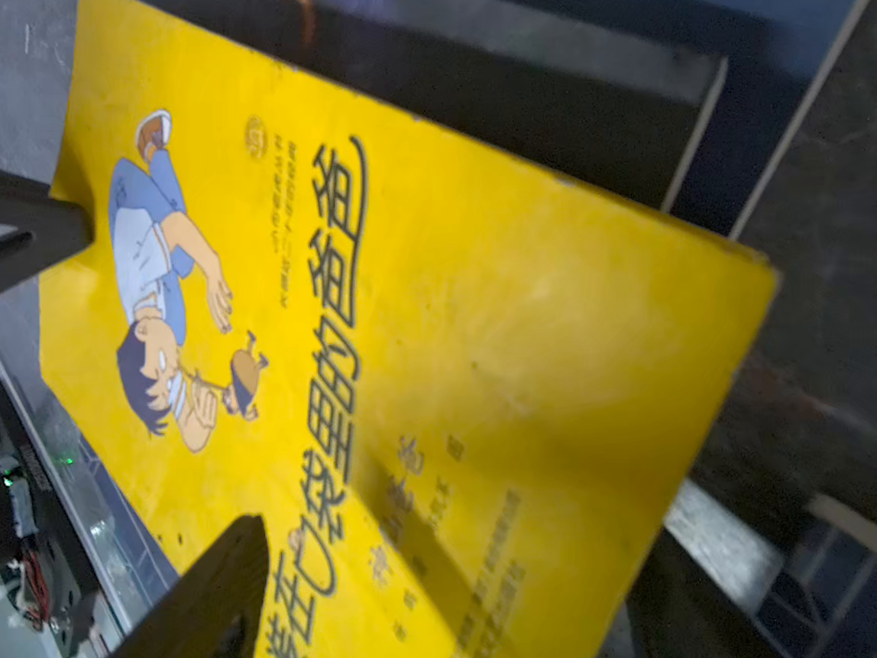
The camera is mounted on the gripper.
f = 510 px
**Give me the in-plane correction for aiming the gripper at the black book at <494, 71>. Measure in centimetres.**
Roughly 1.0 centimeters to the right and 7.3 centimeters up.

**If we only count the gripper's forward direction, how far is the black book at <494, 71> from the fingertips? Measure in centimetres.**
Close to 4.1 centimeters.

